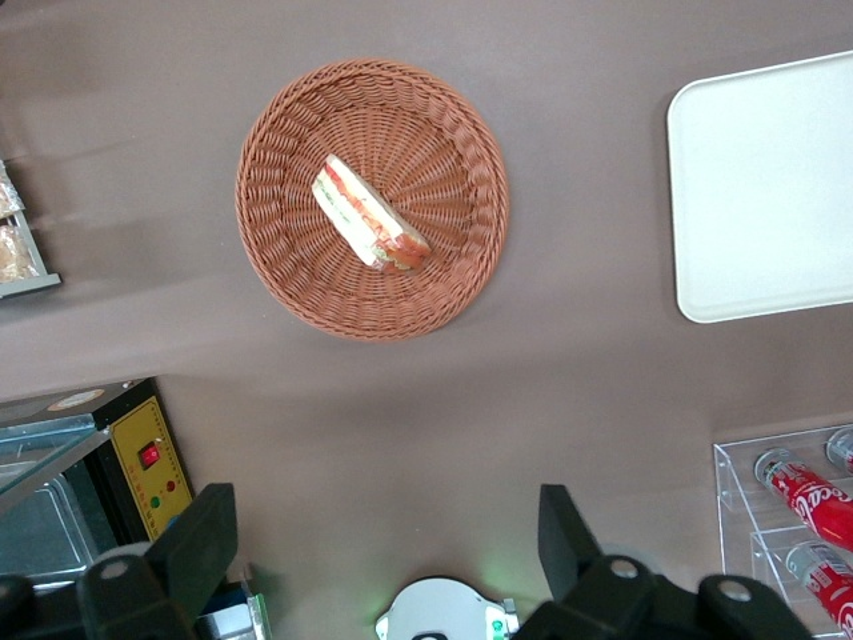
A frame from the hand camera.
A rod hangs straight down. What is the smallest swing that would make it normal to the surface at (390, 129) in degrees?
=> About 3 degrees
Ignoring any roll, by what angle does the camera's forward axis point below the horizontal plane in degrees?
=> About 75 degrees
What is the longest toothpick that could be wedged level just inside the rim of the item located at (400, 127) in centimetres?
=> About 27.5 cm
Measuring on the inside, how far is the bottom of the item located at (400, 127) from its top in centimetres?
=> About 5.6 cm
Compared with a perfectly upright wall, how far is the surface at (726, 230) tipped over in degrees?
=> About 90 degrees
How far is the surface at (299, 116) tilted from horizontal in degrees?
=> About 54 degrees
